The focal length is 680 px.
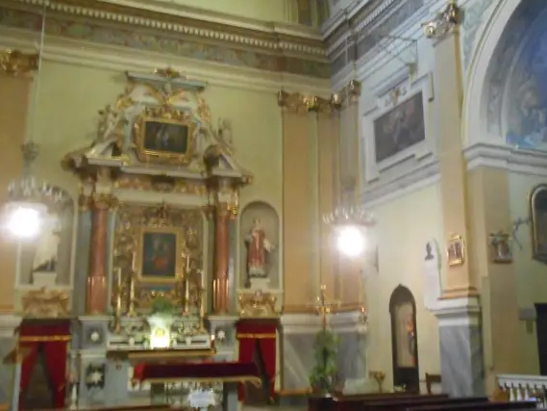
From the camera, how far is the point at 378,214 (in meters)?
12.2

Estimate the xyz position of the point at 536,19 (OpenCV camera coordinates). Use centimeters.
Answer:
(362, -256, 904)

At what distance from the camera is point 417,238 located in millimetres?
10901

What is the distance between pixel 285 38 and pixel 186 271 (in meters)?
5.10

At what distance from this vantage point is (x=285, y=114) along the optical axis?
13.8 metres

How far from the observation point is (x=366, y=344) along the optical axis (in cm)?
1210

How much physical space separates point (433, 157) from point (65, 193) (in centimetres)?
634

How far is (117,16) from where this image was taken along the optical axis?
42.2 ft

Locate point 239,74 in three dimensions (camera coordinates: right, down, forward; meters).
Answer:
(-0.67, -2.63, 13.67)

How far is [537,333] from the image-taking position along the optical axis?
372 inches

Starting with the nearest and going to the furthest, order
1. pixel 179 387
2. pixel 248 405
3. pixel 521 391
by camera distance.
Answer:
1. pixel 521 391
2. pixel 179 387
3. pixel 248 405

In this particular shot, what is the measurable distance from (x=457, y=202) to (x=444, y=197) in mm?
356

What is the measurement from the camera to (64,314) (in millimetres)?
11650

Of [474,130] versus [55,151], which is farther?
[55,151]

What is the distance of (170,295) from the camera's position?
1240cm

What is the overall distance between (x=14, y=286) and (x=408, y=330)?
644 centimetres

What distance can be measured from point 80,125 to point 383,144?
17.9 feet

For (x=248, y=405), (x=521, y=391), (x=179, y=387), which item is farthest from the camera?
(x=248, y=405)

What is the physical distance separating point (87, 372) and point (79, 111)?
181 inches

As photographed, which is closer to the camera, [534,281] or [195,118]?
[534,281]

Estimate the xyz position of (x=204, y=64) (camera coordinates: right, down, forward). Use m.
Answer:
(-1.36, -2.77, 13.47)

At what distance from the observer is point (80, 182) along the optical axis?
40.3 feet

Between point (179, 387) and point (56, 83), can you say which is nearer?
point (179, 387)
